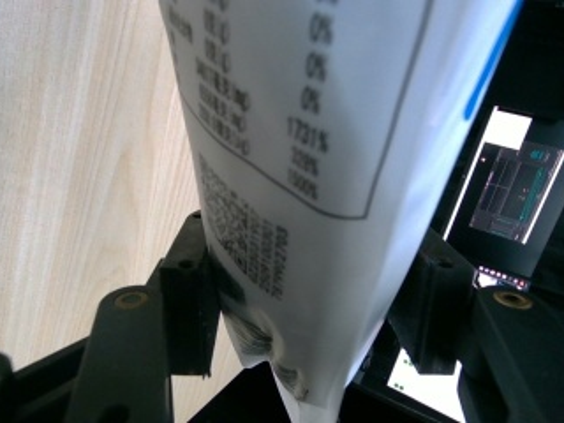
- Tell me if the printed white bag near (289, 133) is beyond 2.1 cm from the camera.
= Yes
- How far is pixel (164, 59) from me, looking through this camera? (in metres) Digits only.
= 0.214
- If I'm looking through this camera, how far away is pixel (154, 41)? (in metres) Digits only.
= 0.203
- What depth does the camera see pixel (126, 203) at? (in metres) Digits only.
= 0.222
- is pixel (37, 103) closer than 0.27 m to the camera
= Yes
